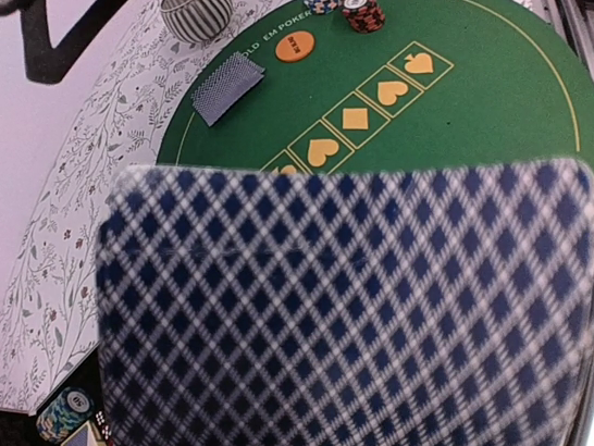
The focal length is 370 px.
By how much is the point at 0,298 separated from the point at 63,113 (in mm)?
344

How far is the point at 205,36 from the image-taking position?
18.48 inches

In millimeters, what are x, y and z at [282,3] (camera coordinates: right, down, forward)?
(-17, -305, 454)

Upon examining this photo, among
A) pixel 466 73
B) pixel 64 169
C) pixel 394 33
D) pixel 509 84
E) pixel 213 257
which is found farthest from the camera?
pixel 64 169

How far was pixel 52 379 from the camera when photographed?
1.225 ft

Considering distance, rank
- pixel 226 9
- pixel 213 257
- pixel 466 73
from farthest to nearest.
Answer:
pixel 226 9, pixel 466 73, pixel 213 257

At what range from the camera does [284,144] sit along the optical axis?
1.177 feet

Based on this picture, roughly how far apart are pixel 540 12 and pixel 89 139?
0.645 metres

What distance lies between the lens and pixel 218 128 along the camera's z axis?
402 millimetres

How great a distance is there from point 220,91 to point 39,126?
1.177 ft

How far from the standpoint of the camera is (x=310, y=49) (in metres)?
0.391

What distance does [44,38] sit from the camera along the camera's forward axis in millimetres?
102

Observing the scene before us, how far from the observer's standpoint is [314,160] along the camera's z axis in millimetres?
338

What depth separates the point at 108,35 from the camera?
1.952ft

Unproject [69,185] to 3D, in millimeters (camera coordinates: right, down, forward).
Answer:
(-351, -55, 495)

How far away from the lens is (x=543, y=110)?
268 millimetres

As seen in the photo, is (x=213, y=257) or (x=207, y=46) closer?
(x=213, y=257)

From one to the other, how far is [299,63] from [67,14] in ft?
1.548

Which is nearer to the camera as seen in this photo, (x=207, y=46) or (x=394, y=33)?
(x=394, y=33)

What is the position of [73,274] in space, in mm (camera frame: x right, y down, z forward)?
(-290, 71, 420)

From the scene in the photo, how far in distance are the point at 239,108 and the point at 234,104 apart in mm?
10

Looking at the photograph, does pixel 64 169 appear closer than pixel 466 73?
No

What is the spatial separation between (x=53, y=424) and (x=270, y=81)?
17.92 inches
